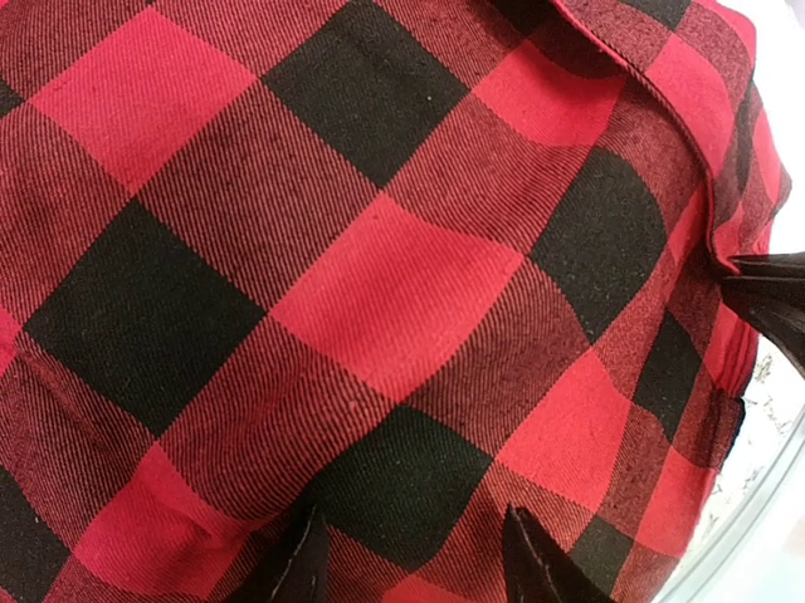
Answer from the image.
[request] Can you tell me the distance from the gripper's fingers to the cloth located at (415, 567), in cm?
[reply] 1.1
